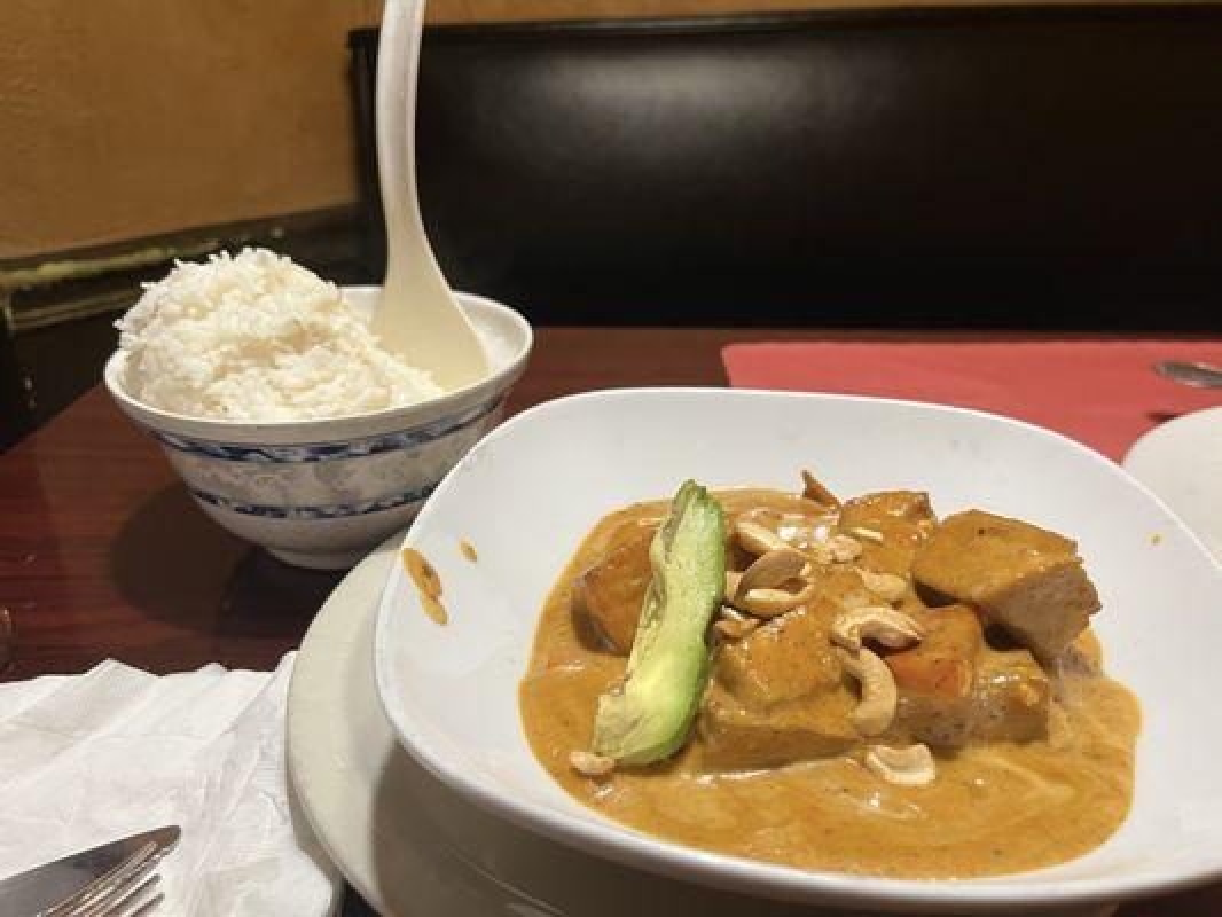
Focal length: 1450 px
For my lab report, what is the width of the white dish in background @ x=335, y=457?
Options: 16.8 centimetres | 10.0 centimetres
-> 10.0 centimetres
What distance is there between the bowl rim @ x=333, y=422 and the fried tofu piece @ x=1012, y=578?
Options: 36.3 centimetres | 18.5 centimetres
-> 18.5 centimetres
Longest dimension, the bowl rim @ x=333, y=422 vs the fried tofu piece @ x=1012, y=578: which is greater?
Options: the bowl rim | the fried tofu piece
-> the bowl rim
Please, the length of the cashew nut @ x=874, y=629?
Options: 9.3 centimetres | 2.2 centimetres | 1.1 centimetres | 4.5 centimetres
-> 2.2 centimetres
